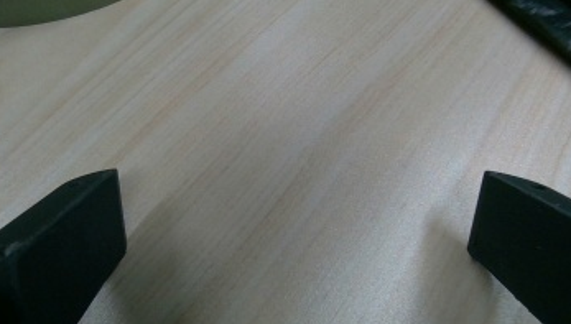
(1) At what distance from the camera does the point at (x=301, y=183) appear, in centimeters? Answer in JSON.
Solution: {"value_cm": 10.8}
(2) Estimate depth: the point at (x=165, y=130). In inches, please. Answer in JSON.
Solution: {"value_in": 4.5}
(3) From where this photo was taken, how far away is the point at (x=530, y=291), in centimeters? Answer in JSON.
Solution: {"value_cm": 7.5}
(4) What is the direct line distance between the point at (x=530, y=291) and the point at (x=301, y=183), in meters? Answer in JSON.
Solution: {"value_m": 0.059}
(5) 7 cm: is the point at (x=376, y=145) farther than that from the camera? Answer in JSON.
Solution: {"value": true}
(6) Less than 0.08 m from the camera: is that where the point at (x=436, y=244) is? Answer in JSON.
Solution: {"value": false}
